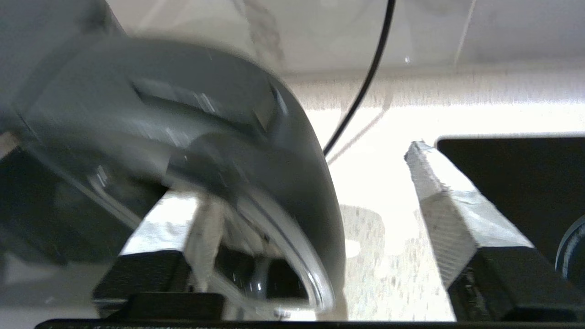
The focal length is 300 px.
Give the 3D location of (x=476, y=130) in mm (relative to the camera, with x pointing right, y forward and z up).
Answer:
(210, 339, 43)

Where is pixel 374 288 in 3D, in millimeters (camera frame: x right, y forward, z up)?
(71, 258, -105)

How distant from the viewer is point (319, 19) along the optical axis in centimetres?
31.7

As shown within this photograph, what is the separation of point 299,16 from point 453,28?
0.16 metres

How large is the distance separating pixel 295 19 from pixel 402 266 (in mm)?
271

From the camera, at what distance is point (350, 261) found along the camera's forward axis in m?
0.28

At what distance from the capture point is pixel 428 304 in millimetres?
244

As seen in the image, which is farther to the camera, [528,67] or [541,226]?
[528,67]

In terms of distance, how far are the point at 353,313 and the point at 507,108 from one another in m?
0.30

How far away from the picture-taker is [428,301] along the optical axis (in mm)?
246

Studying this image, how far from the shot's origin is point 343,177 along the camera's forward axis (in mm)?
333

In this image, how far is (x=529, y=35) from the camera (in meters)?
0.30

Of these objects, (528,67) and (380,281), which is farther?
(528,67)

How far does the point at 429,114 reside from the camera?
364 millimetres

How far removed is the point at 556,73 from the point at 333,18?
25.5 cm

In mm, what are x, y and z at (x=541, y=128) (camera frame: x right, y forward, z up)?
(274, 325, 44)

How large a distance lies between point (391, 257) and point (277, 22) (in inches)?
10.61

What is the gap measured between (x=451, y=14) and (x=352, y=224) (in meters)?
0.23

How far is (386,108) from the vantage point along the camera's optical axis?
1.236 ft

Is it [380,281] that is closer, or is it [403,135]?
[380,281]

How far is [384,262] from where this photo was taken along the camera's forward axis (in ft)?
0.89
